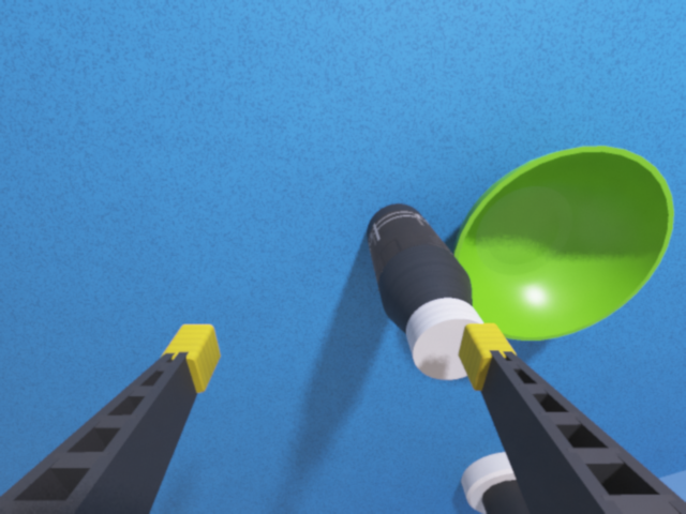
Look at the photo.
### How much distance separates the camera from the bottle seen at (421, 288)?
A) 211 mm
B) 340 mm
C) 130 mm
C)

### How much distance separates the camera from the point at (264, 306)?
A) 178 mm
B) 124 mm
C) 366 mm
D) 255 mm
D)

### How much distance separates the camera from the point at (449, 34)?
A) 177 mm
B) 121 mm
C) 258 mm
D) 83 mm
A)

